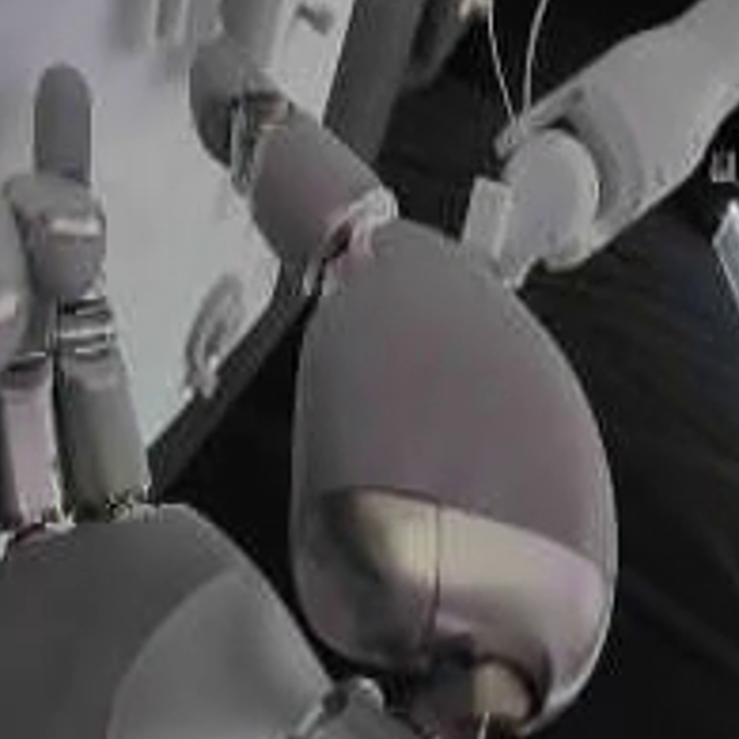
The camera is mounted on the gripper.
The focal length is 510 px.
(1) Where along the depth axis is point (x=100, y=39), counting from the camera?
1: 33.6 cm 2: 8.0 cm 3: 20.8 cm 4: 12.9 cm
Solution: 4
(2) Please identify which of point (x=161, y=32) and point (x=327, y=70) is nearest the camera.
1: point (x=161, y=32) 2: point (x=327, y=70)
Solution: 1
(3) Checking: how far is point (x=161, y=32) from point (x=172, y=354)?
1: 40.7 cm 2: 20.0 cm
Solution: 2
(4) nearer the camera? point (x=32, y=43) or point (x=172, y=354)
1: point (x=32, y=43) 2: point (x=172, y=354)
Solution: 1
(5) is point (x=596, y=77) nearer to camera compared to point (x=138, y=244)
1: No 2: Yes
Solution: 1
